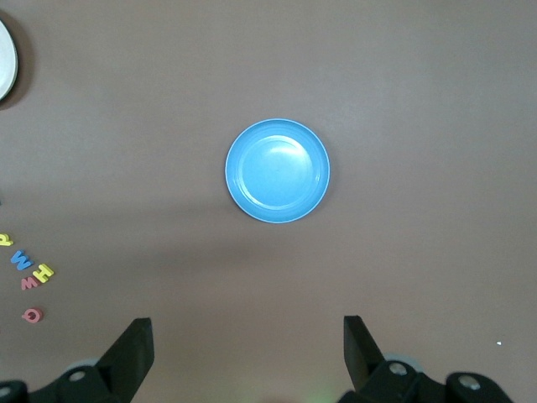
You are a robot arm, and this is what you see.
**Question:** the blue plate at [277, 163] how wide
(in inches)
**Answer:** ~8 inches

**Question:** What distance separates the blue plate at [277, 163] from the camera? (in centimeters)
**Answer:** ~63 centimeters

